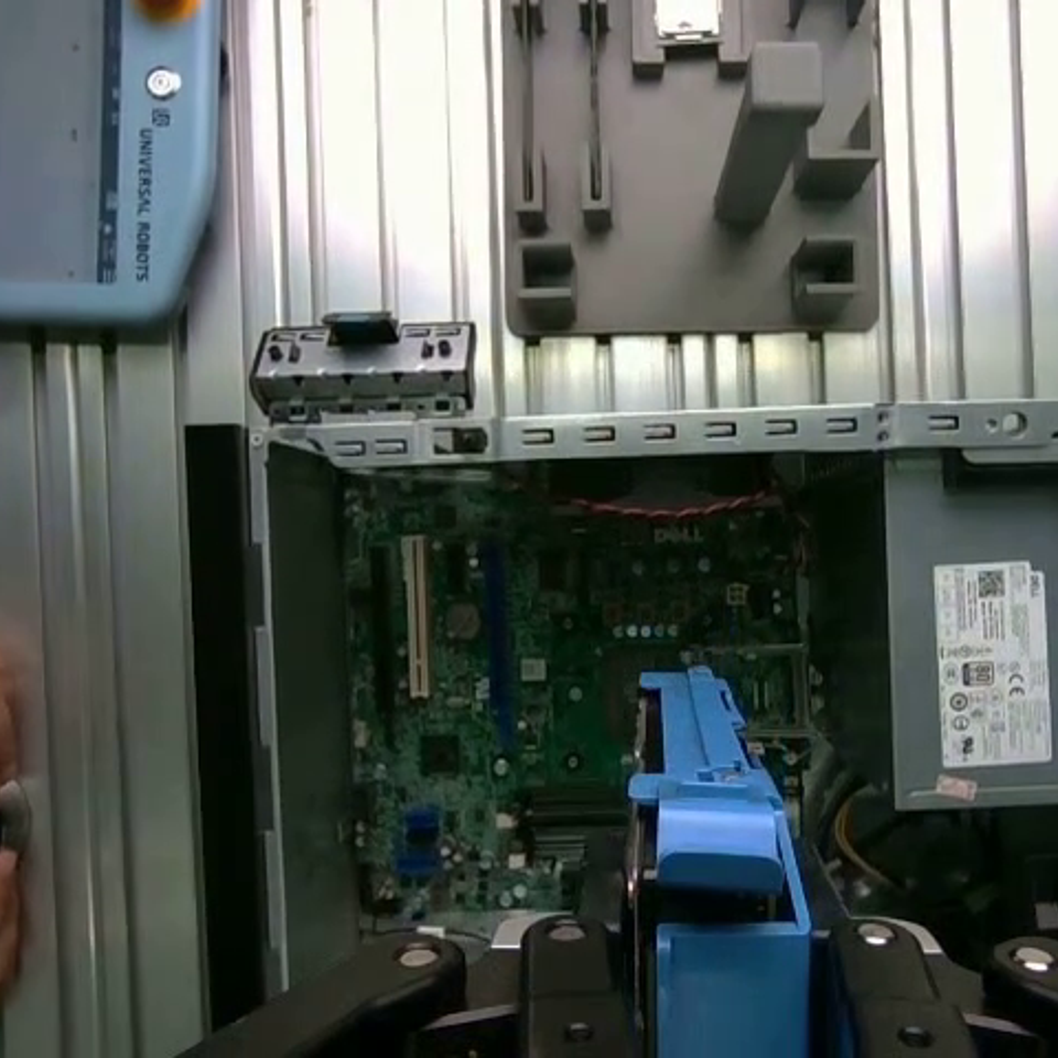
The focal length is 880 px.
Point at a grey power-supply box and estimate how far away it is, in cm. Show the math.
Position in the image: (990, 660)
Edge pixels: (988, 490), (998, 802)
Apparent size = sqrt((998 - 988)**2 + (802 - 490)**2) = 312 px
Real size ~ 12.0 cm
Distance from the camera = focal length * real size / apparent size = 880 * 12.0 / 312 = 33.8 cm
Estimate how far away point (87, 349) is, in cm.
48.4
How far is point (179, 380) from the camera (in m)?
0.486
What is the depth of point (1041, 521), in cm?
33.2
